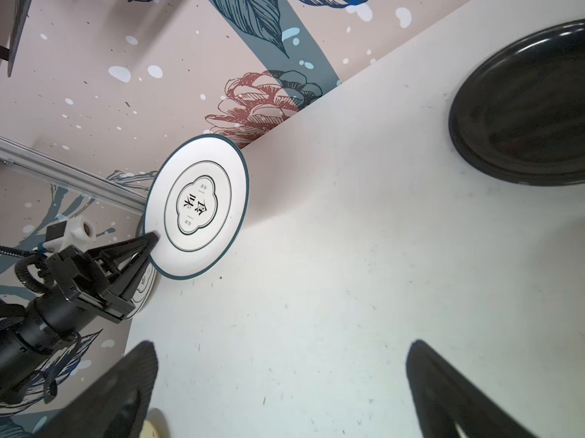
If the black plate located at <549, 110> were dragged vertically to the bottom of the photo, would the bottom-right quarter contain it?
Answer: yes
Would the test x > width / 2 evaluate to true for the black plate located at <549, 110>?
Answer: yes
